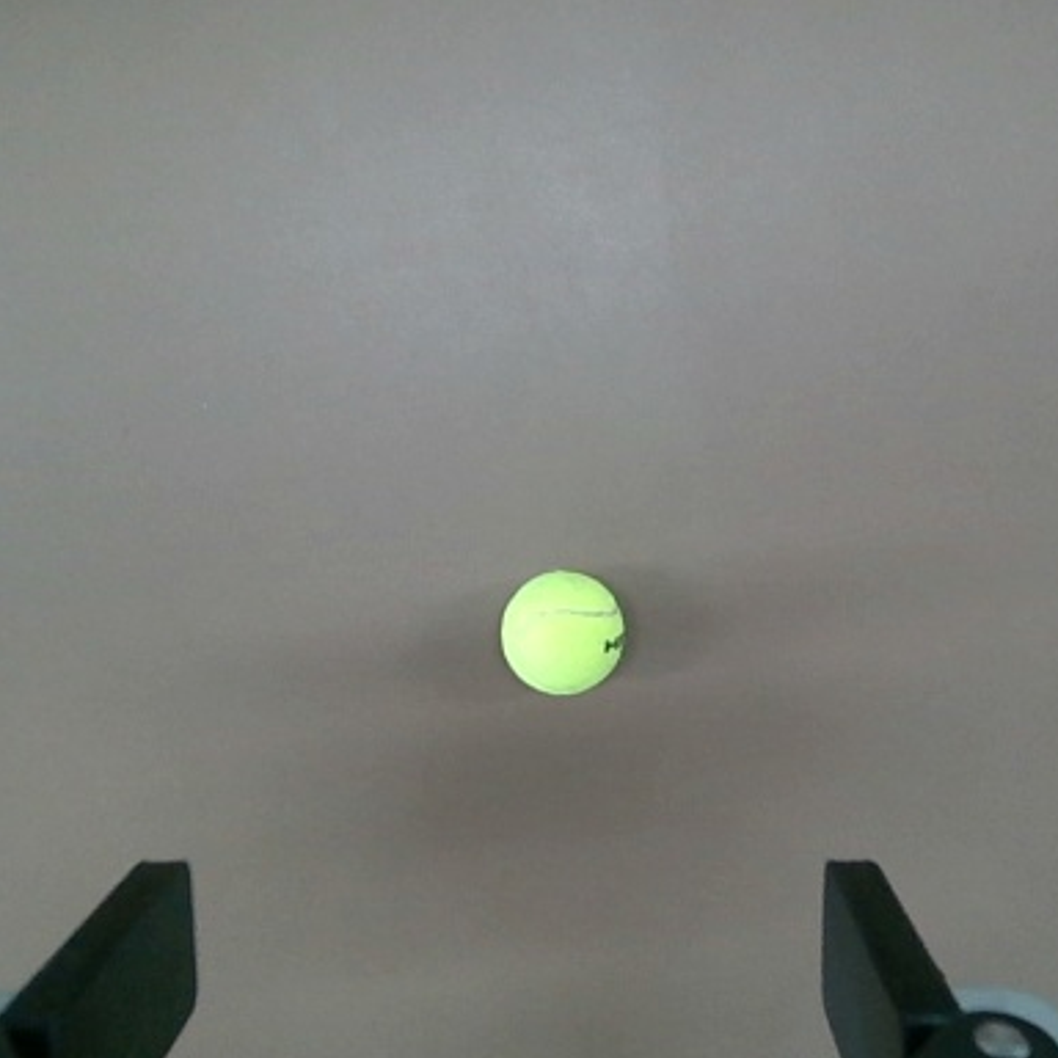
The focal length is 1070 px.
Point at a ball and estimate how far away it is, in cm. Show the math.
Pixel: (563, 632)
Endpoints: (500, 633), (624, 633)
Apparent size = 624 - 500 = 124 px
Real size: about 6.5 cm
Depth = focal length * real size / apparent size = 1070 * 6.5 / 124 = 56.1 cm
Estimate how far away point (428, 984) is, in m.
0.63
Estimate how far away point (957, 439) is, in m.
0.60
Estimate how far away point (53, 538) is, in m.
0.60
